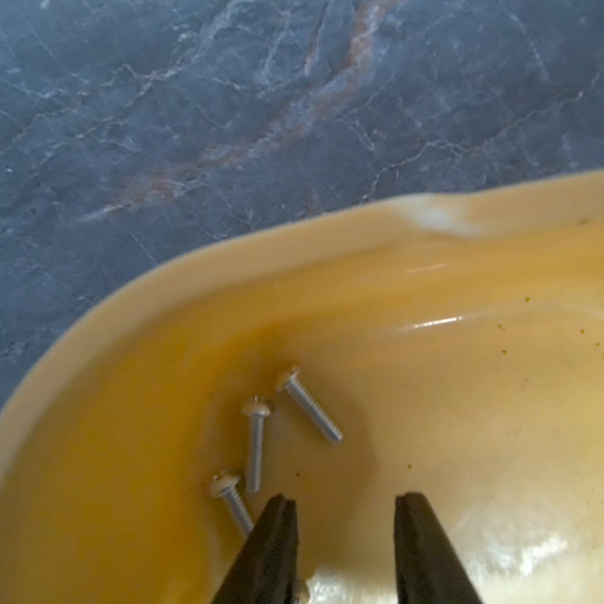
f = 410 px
<question>What lateral offset separates the screw located at x=286, y=383 from the gripper's fingertips? Measure in cm. Reply in plain English.</question>
<answer>1.4 cm to the left, more or less.</answer>
<question>how much further does the gripper need to advance to be level with the screw located at x=286, y=383
Measure in cm. Reply in plain English.</question>
<answer>2.7 cm or so.</answer>
